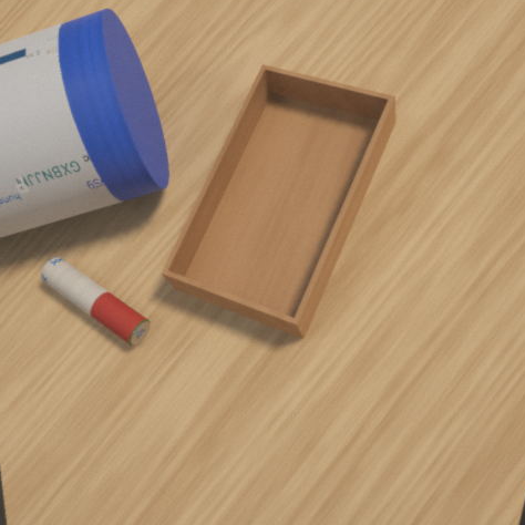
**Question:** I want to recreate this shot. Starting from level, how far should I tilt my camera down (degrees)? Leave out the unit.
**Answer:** 67

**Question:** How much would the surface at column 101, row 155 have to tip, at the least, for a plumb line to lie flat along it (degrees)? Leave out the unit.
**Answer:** 29

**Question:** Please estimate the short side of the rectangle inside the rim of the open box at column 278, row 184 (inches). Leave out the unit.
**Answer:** 2

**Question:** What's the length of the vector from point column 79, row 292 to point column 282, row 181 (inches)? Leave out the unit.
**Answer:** 3

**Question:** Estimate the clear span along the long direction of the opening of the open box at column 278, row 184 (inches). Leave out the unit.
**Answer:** 3

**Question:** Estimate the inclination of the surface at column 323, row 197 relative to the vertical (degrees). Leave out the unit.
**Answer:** 90

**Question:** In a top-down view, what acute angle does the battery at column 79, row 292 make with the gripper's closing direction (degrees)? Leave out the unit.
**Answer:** 36

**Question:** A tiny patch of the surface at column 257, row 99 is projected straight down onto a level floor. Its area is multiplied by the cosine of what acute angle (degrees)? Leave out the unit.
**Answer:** 89

